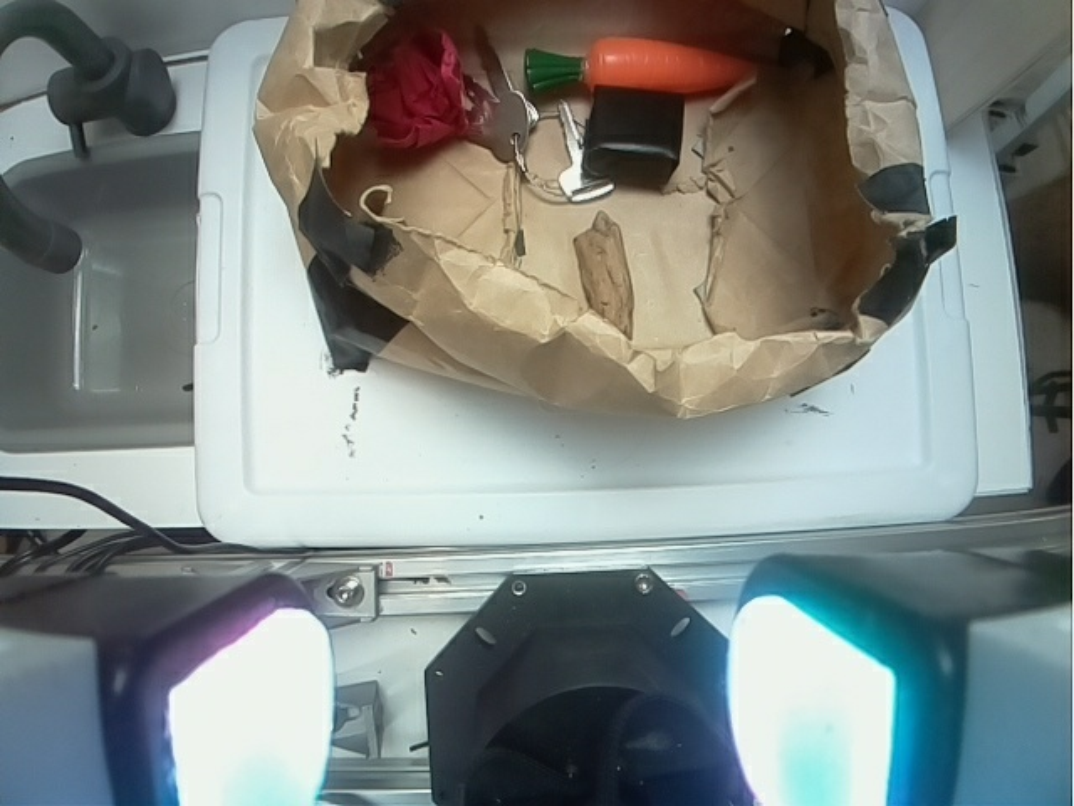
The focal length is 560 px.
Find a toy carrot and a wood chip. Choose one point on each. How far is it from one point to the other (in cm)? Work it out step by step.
Toy carrot: at (645, 68), depth ≈ 27.8 cm
Wood chip: at (604, 277), depth ≈ 28.5 cm
Gap across the image ≈ 11.1 cm
Depth gap = 28.5 − 27.8 = 0.7 cm
Total distance = √(gap across the image² + depth gap²) = √(11.1² + 0.7²) = 11.1 cm
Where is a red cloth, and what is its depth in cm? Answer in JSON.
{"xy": [418, 88], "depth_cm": 25.3}
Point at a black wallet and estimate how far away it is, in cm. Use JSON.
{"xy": [631, 136], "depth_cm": 26.8}
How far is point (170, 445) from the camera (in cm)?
30.2
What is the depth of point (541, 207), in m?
0.297
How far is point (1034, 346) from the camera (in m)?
0.290
